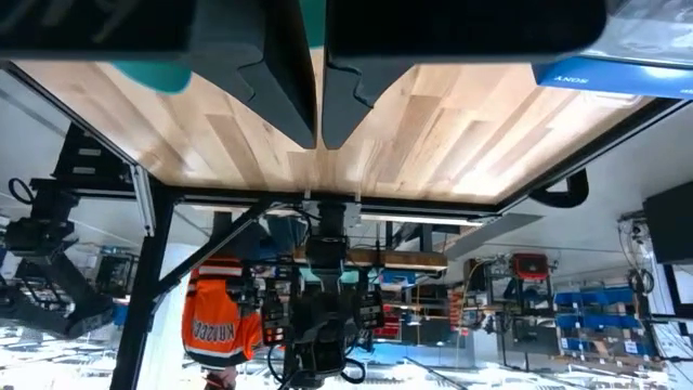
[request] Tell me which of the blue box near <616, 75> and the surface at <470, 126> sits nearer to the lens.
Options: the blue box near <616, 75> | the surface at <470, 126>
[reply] the blue box near <616, 75>
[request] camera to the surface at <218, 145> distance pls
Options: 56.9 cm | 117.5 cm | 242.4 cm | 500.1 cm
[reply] 56.9 cm
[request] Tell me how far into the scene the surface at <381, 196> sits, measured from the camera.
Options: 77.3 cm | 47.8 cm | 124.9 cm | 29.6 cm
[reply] 77.3 cm
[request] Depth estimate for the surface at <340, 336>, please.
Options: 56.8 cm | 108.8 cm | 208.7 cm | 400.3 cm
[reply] 56.8 cm
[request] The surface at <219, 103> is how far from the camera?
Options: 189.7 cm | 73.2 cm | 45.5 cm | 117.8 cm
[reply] 45.5 cm
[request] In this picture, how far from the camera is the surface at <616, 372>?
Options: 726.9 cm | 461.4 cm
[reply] 461.4 cm
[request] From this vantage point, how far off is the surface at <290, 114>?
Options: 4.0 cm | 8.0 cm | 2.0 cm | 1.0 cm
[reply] 8.0 cm
